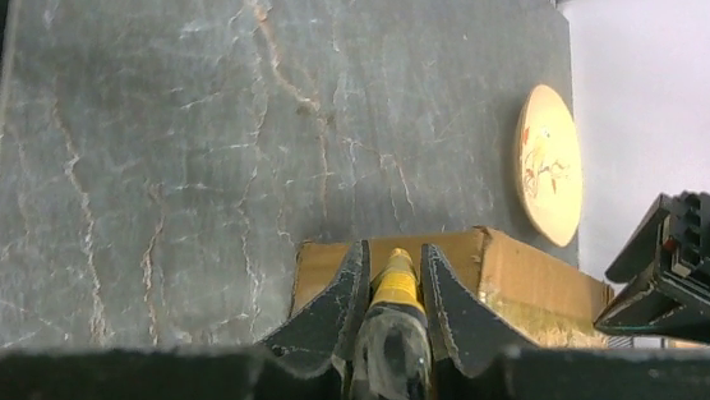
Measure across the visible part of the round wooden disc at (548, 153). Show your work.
Actual span ≈ 18.9 cm
Endpoints: (545, 85), (552, 240)
Apparent span = √((552 − 545)² + (240 − 85)²) = 155 px
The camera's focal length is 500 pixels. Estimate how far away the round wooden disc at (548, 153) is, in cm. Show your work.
Distance from the camera = focal length × actual span / apparent span = 500 × 18.9 / 155 = 61.0 cm
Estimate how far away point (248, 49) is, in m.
0.30
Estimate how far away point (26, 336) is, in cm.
20.3
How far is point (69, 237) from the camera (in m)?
0.22
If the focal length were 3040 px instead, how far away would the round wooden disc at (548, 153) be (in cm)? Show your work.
Distance from the camera = focal length × actual span / apparent span = 3040 × 18.9 / 155 = 370.7 cm
